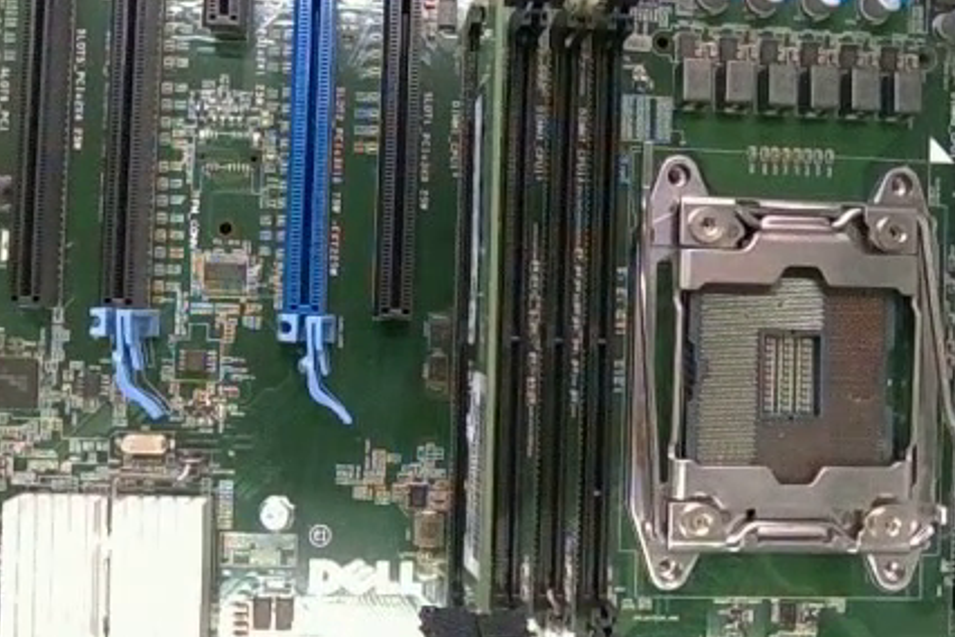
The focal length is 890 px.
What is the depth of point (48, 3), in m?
0.197
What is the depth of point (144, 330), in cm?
19.9
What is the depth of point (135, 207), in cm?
20.2
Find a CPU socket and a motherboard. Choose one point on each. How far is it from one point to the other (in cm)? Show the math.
CPU socket: at (796, 427), depth: about 21.1 cm
Motherboard: at (566, 196), depth: about 21.0 cm
Gap across the image: about 7.8 cm
Depth gap = 21.1 - 21.0 = 0.1 cm
Total distance = sqrt(gap across the image^2 + depth gap^2) = sqrt(7.8^2 + 0.1^2) = 7.8 cm
